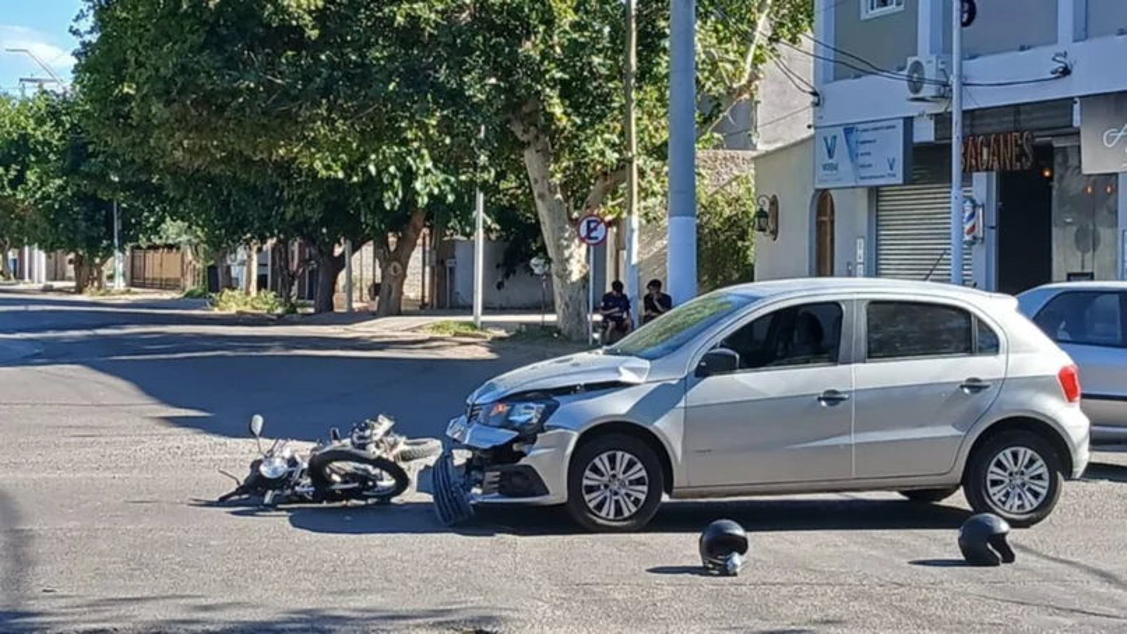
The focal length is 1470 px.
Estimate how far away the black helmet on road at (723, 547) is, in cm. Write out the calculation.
Opposite edges: (724, 518), (724, 575)
True size ≈ 33.7 cm
Size in the image = 575 − 518 = 57 px
Depth = focal length × true size ÷ size in the image = 1470 × 33.7 ÷ 57 = 869.1 cm
